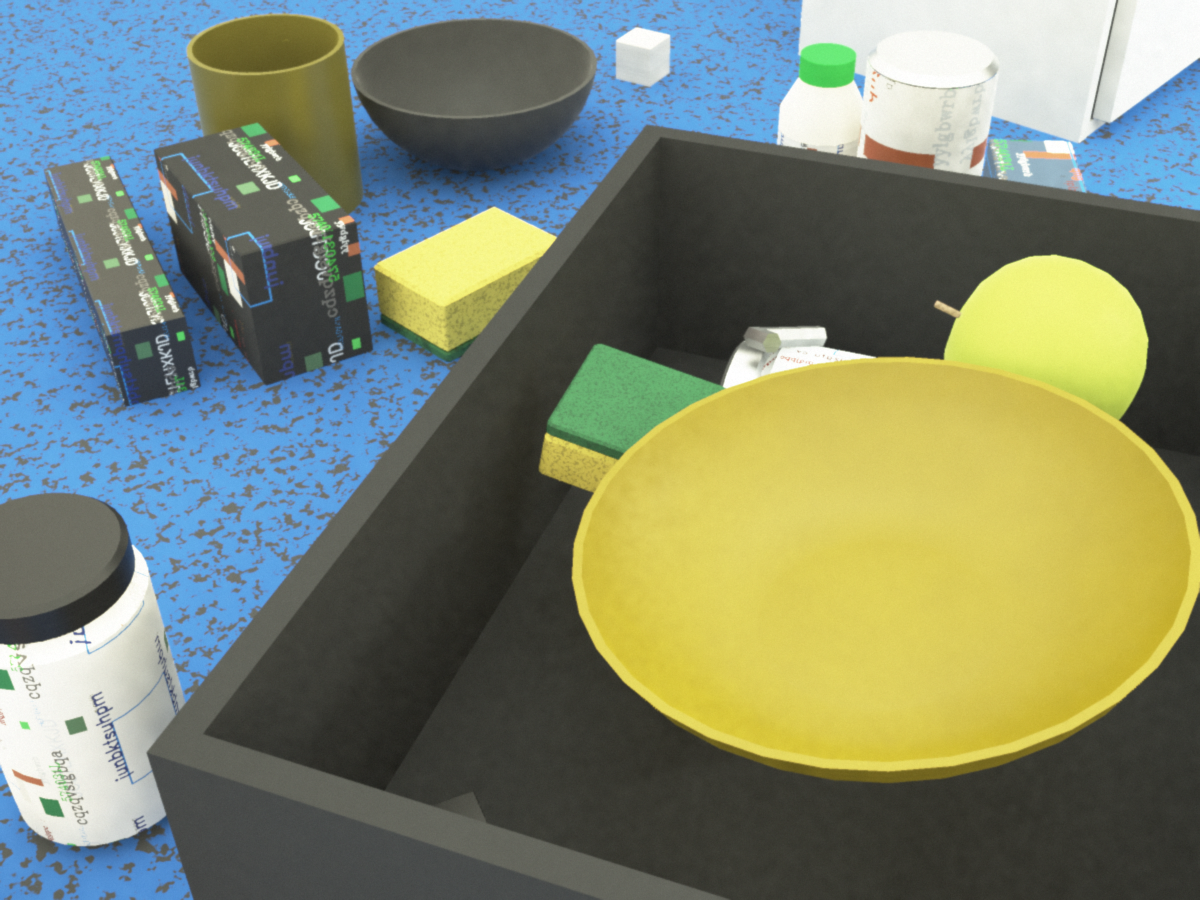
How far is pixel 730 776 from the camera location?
514 millimetres

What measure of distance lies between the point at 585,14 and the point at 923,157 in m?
0.447

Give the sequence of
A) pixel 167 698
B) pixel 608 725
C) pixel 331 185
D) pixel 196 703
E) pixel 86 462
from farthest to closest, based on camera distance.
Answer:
pixel 331 185, pixel 86 462, pixel 608 725, pixel 167 698, pixel 196 703

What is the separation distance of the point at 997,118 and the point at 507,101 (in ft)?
1.066

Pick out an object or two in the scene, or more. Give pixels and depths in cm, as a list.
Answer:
- box [266, 251]: 67.1 cm

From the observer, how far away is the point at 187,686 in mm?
555

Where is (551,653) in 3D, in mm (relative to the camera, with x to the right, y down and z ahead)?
(-19, 80, 562)

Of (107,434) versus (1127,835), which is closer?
(1127,835)

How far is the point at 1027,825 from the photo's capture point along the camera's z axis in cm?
49.6

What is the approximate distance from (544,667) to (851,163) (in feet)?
0.864

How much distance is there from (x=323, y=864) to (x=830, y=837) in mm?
193

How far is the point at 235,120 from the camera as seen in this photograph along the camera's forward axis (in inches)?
31.10

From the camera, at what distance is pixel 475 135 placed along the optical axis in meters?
0.833

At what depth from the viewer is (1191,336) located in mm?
622

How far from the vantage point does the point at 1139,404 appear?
2.135ft

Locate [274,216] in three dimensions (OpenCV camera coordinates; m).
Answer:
(-0.158, -0.114, 0.693)

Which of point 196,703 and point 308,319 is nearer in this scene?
point 196,703

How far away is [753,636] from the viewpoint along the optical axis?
0.465 metres
